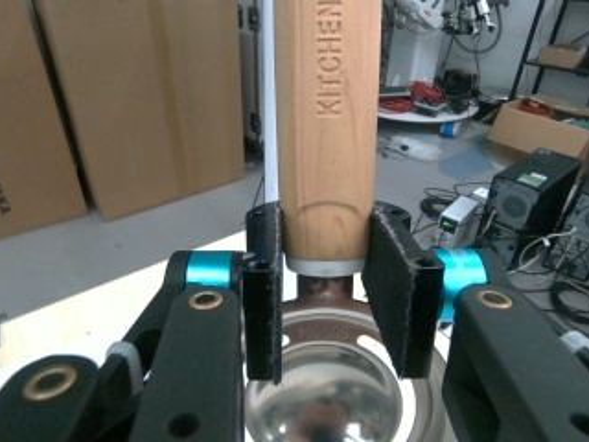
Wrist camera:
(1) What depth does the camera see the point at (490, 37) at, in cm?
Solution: 283.0 cm
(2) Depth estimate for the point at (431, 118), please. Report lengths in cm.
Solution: 257.7 cm
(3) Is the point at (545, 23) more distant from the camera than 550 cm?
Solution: no
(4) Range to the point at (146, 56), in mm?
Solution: 1527 mm
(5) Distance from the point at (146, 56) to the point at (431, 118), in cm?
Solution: 178.9 cm
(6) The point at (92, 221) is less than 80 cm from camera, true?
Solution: no
